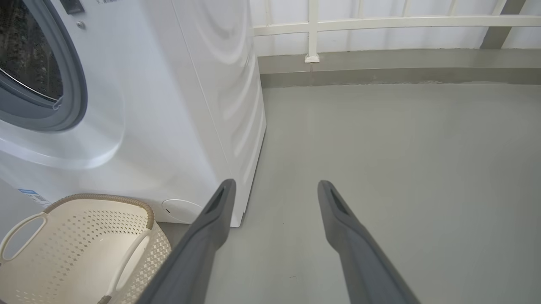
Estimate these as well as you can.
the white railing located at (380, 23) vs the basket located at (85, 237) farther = white railing
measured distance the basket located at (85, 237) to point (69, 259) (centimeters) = 5.3
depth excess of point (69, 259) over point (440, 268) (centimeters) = 7.5
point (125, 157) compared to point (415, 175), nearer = point (125, 157)
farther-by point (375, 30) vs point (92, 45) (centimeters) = 66.1
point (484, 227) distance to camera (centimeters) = 39.0
